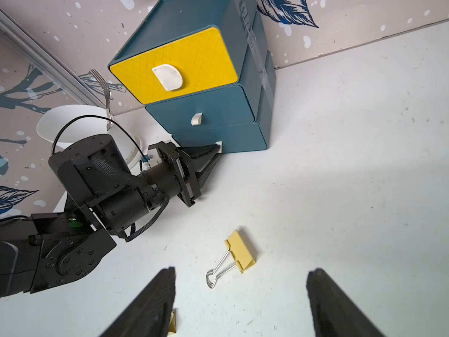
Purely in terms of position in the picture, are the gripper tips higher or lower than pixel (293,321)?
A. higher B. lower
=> A
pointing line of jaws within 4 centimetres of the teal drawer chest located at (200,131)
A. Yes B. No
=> B
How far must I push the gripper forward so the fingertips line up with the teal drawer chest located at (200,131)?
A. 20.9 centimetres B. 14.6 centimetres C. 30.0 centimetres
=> C
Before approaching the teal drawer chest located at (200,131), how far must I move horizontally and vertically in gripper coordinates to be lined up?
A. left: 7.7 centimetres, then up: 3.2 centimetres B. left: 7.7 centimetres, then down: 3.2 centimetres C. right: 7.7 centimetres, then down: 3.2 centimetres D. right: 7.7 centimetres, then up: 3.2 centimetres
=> B
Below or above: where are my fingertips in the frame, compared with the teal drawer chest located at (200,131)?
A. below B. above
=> A
